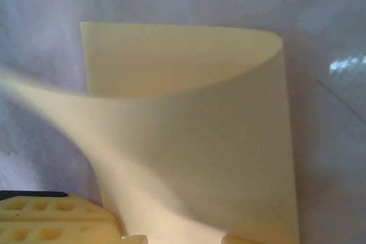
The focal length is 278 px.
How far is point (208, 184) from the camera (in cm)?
8.5
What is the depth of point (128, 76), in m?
0.09
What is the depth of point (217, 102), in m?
0.07
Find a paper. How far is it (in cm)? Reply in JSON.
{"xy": [192, 147], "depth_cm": 8.5}
